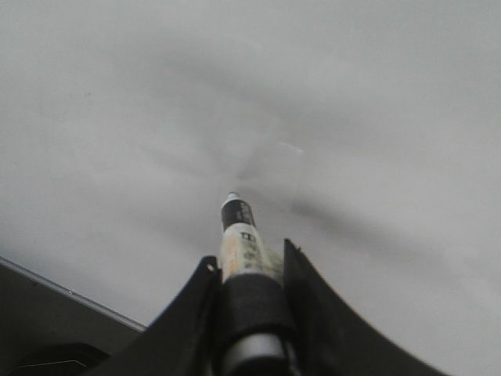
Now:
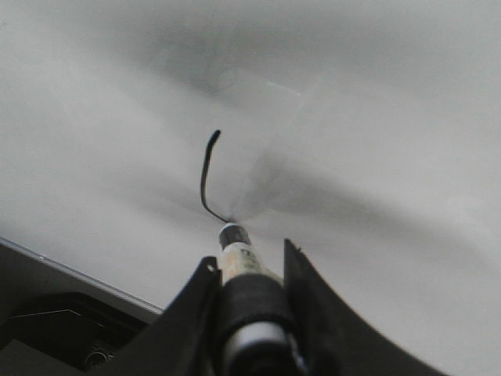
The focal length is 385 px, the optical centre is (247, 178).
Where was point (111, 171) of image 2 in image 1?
[153, 212]
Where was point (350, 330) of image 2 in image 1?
on the gripper
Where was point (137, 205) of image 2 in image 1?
[171, 240]
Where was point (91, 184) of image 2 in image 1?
[135, 223]
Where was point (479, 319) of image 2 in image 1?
[453, 332]
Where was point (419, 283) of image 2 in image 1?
[401, 301]
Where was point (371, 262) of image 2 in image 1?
[361, 283]
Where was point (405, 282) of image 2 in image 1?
[390, 300]
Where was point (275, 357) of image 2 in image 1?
on the gripper
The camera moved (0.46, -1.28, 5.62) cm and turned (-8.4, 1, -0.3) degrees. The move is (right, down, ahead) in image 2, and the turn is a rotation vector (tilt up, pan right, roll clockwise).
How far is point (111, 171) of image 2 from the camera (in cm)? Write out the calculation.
Same point in image 1: (153, 212)
Lens distortion: small
With the camera's turn undone = (153, 212) rotated by (8.4, -1, 0.3) degrees = (146, 155)
Shift in x = 146 − 111 = 35 px
Pixels from centre = 146 − 247 = -101 px
Depth = (focal length × move right − pixels from centre × move ahead) ÷ shift = (385 × 0.46 − (-101) × 5.62) ÷ 35 = (177.1 − (-567.62)) ÷ 35 = 744.72 ÷ 35 = 21.3 cm
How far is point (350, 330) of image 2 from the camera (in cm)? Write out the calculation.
Same point in image 1: it moves with the camera, so can't triangulate
Estimated depth ≈ 7.3 cm
